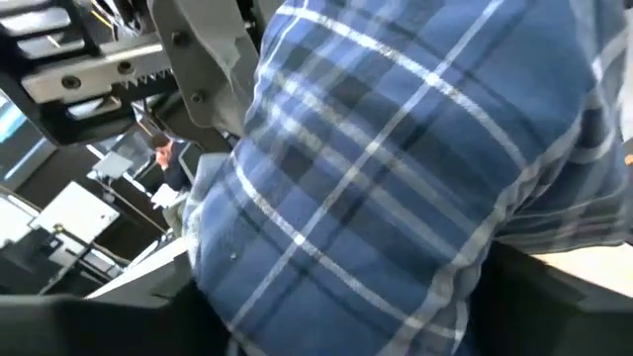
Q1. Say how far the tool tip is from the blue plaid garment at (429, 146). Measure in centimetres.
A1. roughly 5.7 cm

